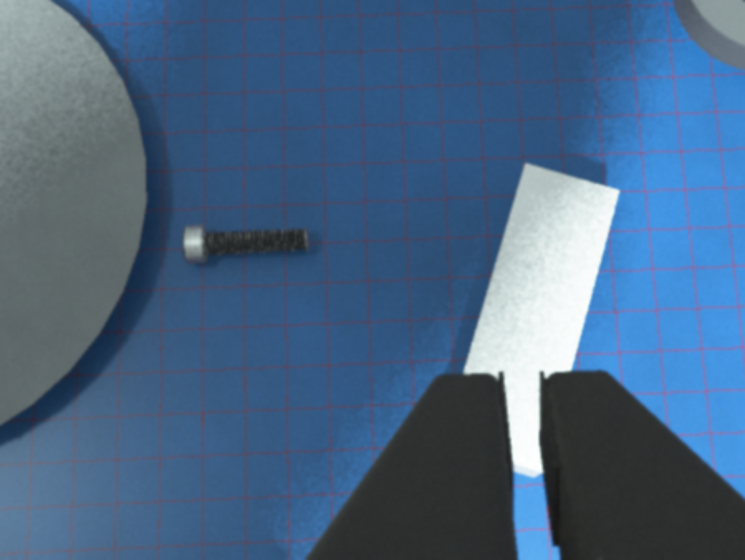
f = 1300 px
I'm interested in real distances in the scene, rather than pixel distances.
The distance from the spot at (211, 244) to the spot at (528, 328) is 105 millimetres.
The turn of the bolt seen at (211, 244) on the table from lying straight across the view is 2°.
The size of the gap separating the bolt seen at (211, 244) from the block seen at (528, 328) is 58 millimetres.
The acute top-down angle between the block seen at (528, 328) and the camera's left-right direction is 73°.
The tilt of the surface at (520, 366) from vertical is 90°.
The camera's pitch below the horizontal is 79°.
